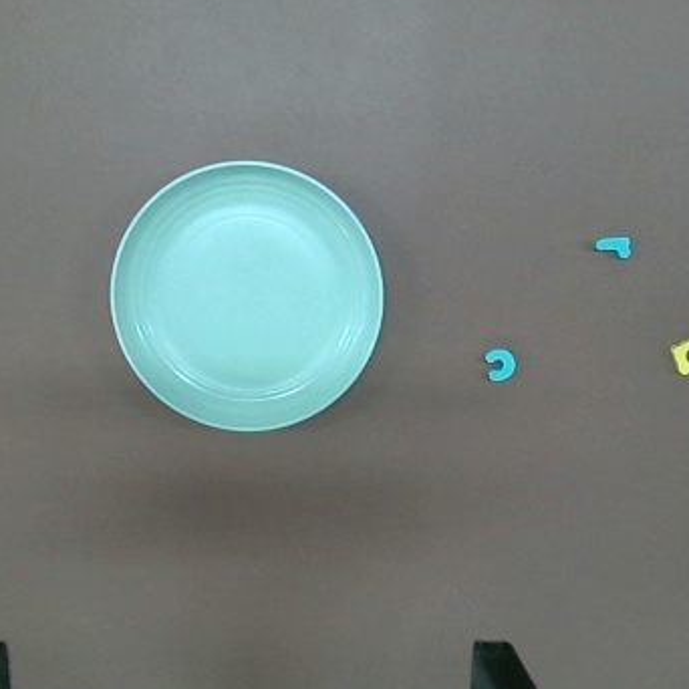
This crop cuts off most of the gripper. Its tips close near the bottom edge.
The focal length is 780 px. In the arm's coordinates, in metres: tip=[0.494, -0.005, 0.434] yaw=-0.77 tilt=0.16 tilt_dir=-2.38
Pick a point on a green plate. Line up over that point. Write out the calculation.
Green plate: at (248, 289)
Where the gripper would land: (281, 304)
Gap right in the image ≈ -0.025 m
Gap up in the image ≈ 0.012 m
Image right, in the arm's axes = (cos(yaw), sin(yaw)) = (cos(-0.77), sin(-0.77)) = (0.718, -0.696)
Image up, in the arm's axes = (-sin(yaw), cos(yaw)) = (0.696, 0.718)
Move = gap right · image right + gap up · image up = -0.025 · (0.718, -0.696) + 0.012 · (0.696, 0.718) = (-0.010, 0.026) m
New position = tip + move = (0.494, -0.005) + (-0.010, 0.026) = (0.484, 0.021) m
Length of the move = √((-0.010)² + 0.026²) = 0.028 m
Lined up already (within 0.02 m)? 0.028 ≥ 0.02, so no
